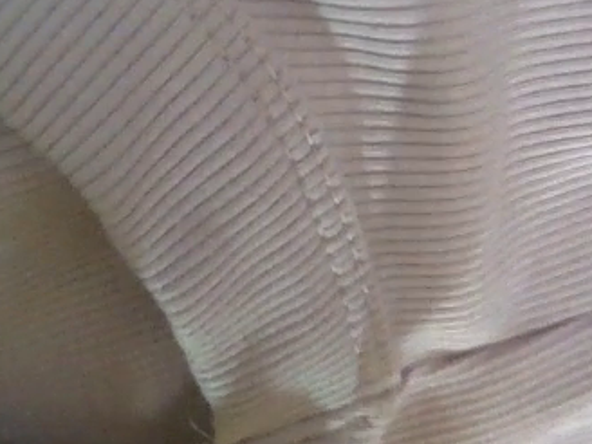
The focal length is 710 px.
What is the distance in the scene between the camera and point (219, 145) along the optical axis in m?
0.08

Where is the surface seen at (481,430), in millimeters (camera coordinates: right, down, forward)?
(28, 32, 112)

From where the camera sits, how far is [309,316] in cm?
8.6

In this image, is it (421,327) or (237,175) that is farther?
(421,327)

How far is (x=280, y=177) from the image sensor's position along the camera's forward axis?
0.264 feet

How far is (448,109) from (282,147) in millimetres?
24

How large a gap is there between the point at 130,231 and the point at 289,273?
1.9 cm

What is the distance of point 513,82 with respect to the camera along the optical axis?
93 mm

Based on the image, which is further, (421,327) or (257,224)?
(421,327)

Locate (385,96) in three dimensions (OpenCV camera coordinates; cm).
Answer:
(1.1, -1.6, 9.0)

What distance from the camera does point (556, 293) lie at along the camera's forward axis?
11.1cm

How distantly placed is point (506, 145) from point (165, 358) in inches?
2.14

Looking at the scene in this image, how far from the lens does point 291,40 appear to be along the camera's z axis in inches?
3.25

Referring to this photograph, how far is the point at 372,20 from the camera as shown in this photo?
0.278 ft

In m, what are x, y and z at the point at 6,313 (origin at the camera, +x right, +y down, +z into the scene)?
(-0.038, 0.012, 0.090)

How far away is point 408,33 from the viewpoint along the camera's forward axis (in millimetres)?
86

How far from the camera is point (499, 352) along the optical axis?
0.11 m

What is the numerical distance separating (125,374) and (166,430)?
0.01 metres

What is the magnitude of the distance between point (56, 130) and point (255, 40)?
0.02 metres
